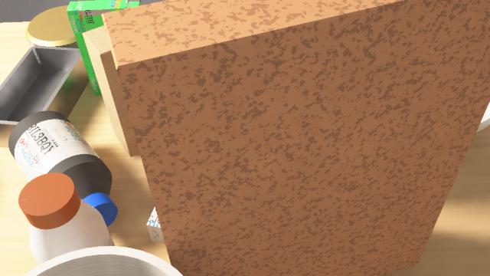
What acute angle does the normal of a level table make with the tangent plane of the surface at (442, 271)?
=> approximately 90°
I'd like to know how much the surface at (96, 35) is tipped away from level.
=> approximately 0°
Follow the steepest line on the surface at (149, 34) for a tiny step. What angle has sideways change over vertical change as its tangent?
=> approximately 90°
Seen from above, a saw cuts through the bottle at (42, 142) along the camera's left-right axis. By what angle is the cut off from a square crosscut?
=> approximately 37°
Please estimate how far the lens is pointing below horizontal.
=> approximately 46°
